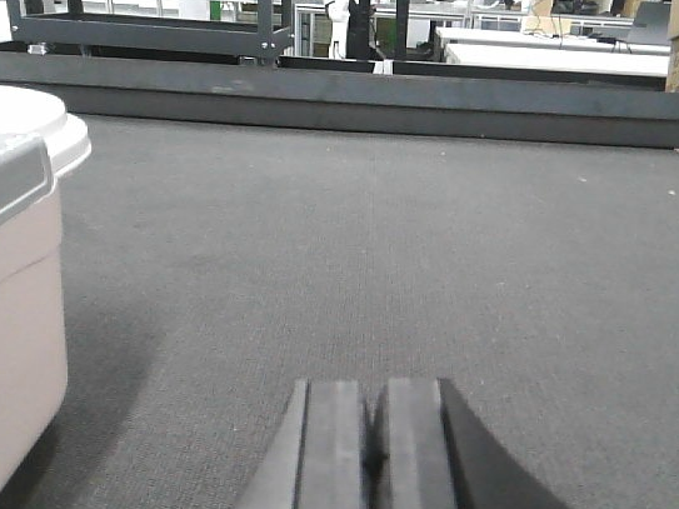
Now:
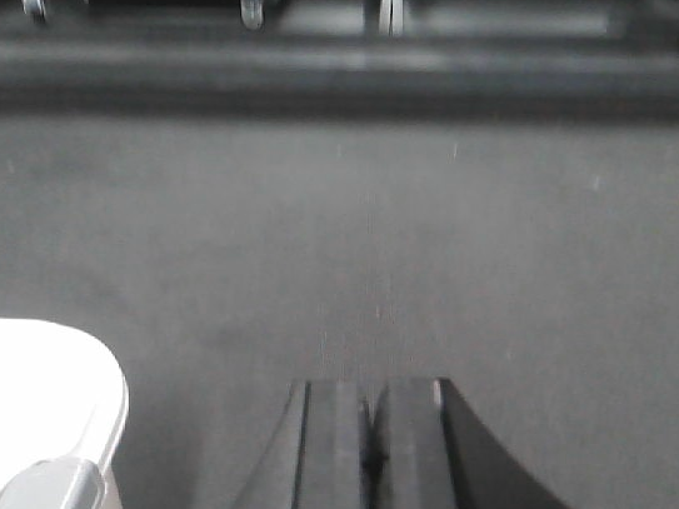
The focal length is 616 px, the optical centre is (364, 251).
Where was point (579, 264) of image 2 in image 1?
[570, 228]
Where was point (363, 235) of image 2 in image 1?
[349, 201]
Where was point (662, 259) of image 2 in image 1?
[654, 228]
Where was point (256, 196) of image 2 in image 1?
[242, 173]
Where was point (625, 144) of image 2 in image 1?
[610, 157]
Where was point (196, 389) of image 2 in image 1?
[162, 296]
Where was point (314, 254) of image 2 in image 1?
[298, 211]
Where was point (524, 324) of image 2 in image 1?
[516, 265]
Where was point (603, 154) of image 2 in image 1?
[588, 162]
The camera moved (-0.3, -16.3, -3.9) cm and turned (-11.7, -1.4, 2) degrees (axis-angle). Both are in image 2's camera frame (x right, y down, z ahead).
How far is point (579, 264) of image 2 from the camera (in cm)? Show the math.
In image 1: (570, 228)
Lens distortion: small
Without the rotation = (570, 228) rotated by (11.7, 1.4, -2) degrees = (590, 91)
Shift in y = 91 − 264 = -173 px
Pixels from centre = 91 − 251 = -160 px
Depth = (focal length × move down − pixels from centre × move ahead) ÷ shift = (616 × (-16.3) − (-160) × (-3.9)) ÷ (-173) = (-10040.8 − 624) ÷ (-173) = -10664.8 ÷ (-173) = 61.6 cm
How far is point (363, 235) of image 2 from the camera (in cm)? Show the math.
In image 1: (349, 201)
Lens distortion: small
Without the rotation = (349, 201) rotated by (11.7, 1.4, -2) degrees = (360, 71)
Shift in y = 71 − 235 = -164 px
Pixels from centre = 71 − 251 = -180 px
Depth = (focal length × move down − pixels from centre × move ahead) ÷ shift = (616 × (-16.3) − (-180) × (-3.9)) ÷ (-164) = (-10040.8 − 702) ÷ (-164) = -10742.8 ÷ (-164) = 65.5 cm
